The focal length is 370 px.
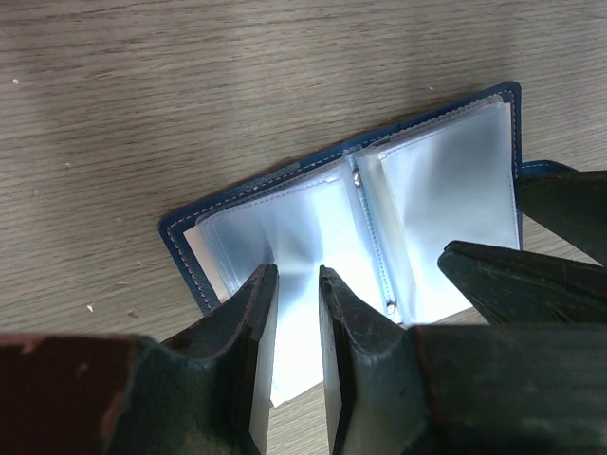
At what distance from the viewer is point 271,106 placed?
134 mm

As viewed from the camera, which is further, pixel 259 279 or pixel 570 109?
pixel 570 109

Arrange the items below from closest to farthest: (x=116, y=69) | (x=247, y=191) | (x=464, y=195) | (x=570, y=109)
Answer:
1. (x=116, y=69)
2. (x=247, y=191)
3. (x=464, y=195)
4. (x=570, y=109)

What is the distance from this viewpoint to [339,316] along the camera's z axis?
0.300 ft

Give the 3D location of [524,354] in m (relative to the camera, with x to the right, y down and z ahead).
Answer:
(0.020, 0.011, 0.033)

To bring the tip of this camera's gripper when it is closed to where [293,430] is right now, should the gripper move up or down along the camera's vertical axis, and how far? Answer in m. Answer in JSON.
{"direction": "down", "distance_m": 0.090}

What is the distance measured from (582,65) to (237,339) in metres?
0.209

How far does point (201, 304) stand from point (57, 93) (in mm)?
87

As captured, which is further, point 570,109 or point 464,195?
point 570,109

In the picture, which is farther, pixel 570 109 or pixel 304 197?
pixel 570 109

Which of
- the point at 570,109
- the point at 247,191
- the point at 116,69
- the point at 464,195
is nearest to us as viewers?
the point at 116,69

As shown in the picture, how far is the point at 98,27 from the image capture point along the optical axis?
0.108 meters

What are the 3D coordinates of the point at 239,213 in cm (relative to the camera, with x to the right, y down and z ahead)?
(-2.4, -0.6, 13.9)

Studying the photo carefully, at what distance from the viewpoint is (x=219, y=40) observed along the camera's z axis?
0.394 ft

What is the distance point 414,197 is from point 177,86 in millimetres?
100

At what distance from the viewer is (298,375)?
7.02 inches

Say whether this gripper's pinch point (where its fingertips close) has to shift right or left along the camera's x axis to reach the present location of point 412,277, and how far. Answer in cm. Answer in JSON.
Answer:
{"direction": "right", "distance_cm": 5.3}

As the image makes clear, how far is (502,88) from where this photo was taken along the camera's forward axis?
16.6 cm

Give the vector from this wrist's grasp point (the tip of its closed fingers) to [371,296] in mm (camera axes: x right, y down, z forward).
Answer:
(35, 13, 27)

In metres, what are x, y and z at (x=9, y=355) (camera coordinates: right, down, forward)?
(-0.026, 0.011, 0.033)

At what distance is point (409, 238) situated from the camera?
6.39 inches

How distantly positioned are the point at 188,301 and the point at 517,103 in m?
0.172

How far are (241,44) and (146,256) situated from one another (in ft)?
0.268

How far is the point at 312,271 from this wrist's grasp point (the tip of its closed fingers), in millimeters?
12

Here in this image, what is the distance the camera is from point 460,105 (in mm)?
159

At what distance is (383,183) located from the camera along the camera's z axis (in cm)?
15.0

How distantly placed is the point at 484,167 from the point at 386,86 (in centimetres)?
5.5
